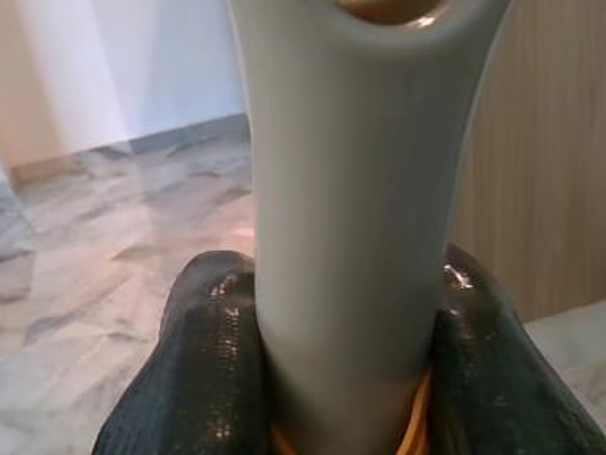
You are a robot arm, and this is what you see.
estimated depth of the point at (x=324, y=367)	6.6 cm.
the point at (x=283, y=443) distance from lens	7.2 cm.
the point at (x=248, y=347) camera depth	6.7 cm.
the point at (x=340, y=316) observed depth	6.4 cm.
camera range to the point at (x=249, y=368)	6.5 cm.
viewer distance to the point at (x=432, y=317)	7.0 cm.
